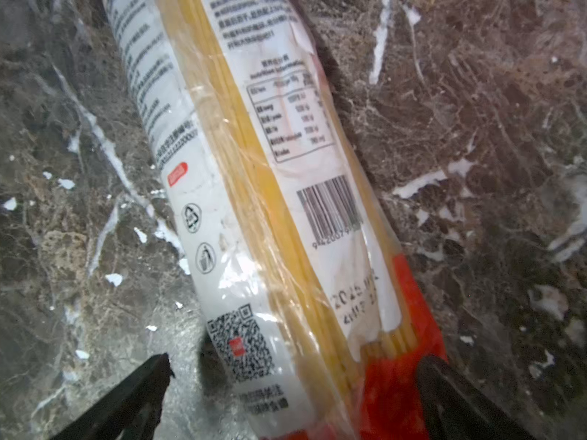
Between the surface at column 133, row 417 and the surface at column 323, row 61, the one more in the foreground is the surface at column 133, row 417.
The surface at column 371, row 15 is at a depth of 0.134 m.
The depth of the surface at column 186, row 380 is 0.110 m.
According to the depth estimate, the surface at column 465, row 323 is 0.108 m from the camera.
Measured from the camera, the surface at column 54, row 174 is 0.129 m away.
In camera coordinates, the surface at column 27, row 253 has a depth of 0.123 m.
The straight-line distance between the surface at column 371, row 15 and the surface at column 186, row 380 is 0.193 m.
